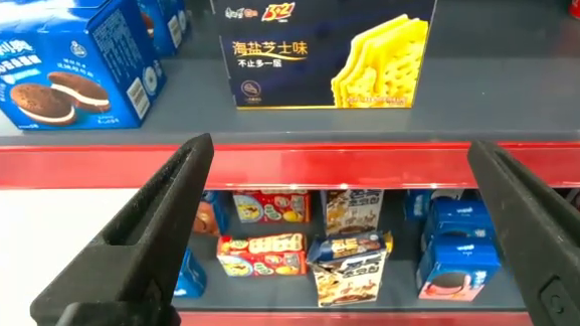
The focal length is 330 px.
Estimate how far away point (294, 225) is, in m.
0.68
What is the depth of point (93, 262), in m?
0.07
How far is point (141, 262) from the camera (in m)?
0.07
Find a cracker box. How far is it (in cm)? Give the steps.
Pixel: (325, 49)
Endpoints: (221, 44), (425, 44)
Apparent size = 425 − 221 = 204 px
Real size ≈ 15.5 cm
Depth = focal length × real size ÷ apparent size = 330 × 15.5 ÷ 204 = 25.1 cm
